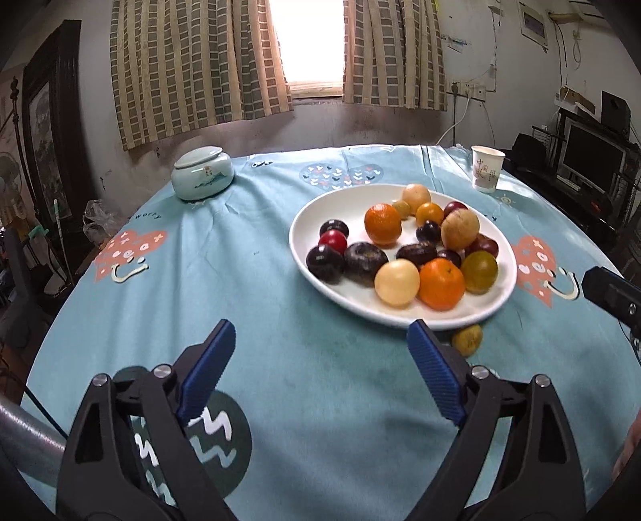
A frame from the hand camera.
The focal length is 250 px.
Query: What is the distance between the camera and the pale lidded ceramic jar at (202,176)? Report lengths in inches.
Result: The pale lidded ceramic jar at (202,176) sits about 16.3 in away.
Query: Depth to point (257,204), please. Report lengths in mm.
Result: About 390 mm from the camera.
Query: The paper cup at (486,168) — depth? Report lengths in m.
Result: I'd say 0.371 m.
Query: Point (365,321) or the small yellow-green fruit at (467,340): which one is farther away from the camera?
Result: Point (365,321), it's more distant.
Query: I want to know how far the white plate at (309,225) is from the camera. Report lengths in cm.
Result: Estimated at 28.8 cm.
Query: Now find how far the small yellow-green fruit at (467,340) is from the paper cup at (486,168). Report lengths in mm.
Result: Around 371 mm, point to point.
